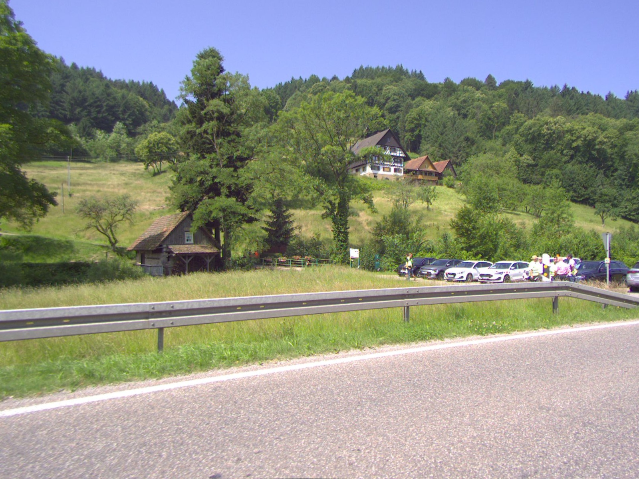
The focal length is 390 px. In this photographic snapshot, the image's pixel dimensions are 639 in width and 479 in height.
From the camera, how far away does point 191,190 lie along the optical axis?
126 ft

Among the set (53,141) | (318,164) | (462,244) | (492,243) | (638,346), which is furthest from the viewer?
(318,164)

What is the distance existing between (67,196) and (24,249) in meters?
37.7

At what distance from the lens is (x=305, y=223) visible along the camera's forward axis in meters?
65.8

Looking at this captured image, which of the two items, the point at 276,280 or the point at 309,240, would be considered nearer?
the point at 276,280

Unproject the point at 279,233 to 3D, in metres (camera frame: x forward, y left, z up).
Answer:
(45.16, 4.65, 0.69)

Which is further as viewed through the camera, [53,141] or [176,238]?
[176,238]

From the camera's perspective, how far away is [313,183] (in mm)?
47500

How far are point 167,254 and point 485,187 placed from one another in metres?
40.6

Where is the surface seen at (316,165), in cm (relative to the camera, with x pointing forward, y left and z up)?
(5390, 48, 967)

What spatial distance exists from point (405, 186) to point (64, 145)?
54383 millimetres

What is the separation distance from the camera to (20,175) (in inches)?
1220

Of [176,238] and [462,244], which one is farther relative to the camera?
[462,244]

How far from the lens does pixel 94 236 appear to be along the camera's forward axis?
174 ft

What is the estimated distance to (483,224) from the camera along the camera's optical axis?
131 feet

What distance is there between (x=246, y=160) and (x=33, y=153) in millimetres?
18155

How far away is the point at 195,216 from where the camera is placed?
37830mm

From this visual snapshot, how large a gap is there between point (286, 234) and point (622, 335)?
40117 millimetres

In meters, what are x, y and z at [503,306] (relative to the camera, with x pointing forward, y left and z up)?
(11.65, -5.38, -1.89)

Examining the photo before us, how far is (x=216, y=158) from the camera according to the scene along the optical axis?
43.1 m

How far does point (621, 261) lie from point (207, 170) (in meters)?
41.9

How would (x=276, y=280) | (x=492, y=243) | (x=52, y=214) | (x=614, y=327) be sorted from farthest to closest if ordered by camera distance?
(x=52, y=214) → (x=492, y=243) → (x=276, y=280) → (x=614, y=327)

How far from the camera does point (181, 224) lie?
39002mm
